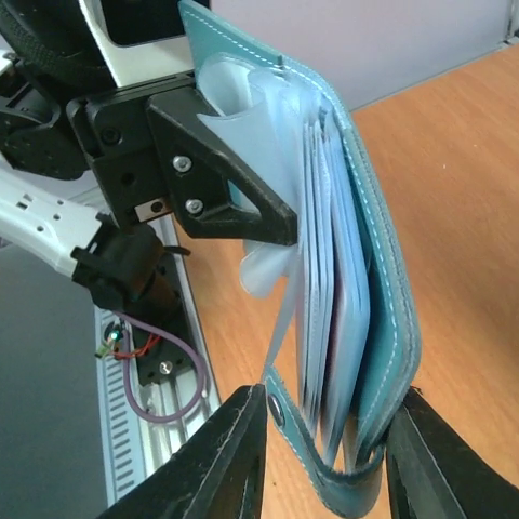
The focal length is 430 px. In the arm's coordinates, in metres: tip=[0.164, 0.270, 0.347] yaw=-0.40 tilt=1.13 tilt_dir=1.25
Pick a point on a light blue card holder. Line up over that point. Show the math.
Light blue card holder: at (348, 492)
Where the gripper would land: (334, 425)
Offset right in the image ≈ 0.003 m
Offset up in the image ≈ -0.014 m
Image right, in the arm's axes = (cos(yaw), sin(yaw)) = (cos(-0.40), sin(-0.40)) = (0.921, -0.389)
Image up, in the arm's axes = (-sin(yaw), cos(yaw)) = (0.389, 0.921)
Move = offset right × image right + offset up × image up = 0.003 × (0.921, -0.389) + (-0.014) × (0.389, 0.921) = (-0.003, -0.014) m
New position = tip + move = (0.164, 0.270) + (-0.003, -0.014) = (0.161, 0.256) m
Distance to move = √((-0.003)² + (-0.014)²) = 0.014 m
Already lined up (within 0.02 m)? 0.014 < 0.02, so yes
